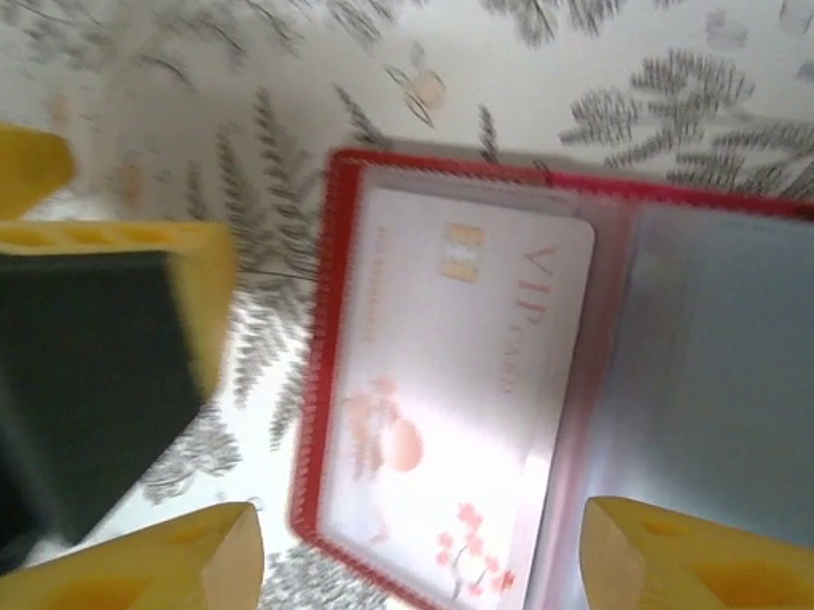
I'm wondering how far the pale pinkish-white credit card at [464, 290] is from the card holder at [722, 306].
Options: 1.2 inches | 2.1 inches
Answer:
2.1 inches
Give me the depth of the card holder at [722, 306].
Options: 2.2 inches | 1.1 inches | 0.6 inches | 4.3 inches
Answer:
4.3 inches
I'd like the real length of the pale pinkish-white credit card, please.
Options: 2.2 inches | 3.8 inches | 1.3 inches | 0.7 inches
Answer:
3.8 inches
